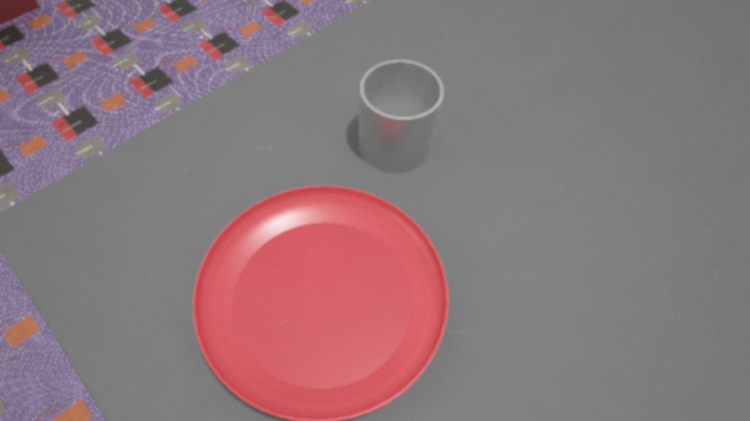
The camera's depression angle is 56 deg.
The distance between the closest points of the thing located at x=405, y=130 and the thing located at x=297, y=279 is 4.4 cm.
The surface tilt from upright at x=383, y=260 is 90 deg.
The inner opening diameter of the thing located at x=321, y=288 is 19.7 cm.
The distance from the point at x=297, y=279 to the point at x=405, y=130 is 15.6 cm.
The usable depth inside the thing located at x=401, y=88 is 6.7 cm.
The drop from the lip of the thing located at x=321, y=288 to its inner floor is 1.9 cm.
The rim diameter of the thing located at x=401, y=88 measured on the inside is 6.6 cm.
